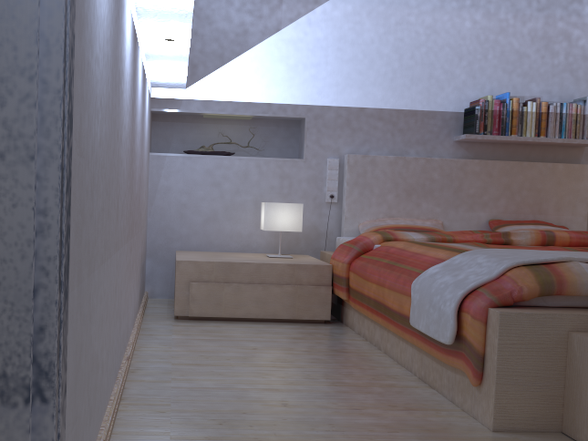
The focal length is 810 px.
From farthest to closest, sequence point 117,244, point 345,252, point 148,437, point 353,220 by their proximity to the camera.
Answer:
point 353,220 > point 345,252 > point 117,244 > point 148,437

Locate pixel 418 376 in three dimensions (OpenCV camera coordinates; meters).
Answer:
(0.48, 0.60, 3.13)

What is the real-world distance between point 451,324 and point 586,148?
3.50 metres

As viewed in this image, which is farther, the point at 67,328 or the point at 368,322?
the point at 368,322

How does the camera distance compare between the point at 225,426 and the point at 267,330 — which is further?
the point at 267,330

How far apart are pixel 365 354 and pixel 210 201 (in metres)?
2.05

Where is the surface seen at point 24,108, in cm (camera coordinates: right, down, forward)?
(-39, -16, 116)

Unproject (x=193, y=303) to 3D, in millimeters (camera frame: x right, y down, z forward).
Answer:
(-544, 452, 4345)

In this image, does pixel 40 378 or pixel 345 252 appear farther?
pixel 345 252

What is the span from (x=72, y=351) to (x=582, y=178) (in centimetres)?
476

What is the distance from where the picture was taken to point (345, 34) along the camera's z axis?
540 centimetres

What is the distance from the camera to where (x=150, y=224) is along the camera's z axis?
5237 millimetres

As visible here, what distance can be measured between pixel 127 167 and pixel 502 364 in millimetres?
1436

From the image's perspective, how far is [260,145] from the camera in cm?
563

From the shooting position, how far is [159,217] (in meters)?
5.25

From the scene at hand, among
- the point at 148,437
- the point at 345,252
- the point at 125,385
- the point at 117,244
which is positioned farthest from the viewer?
the point at 345,252

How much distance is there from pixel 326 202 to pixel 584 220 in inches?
68.2

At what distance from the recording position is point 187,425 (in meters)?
2.30

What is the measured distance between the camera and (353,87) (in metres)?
5.41

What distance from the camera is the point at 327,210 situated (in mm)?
5409

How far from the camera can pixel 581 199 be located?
555 cm

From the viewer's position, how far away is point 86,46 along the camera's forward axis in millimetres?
1500

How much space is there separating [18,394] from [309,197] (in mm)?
4271
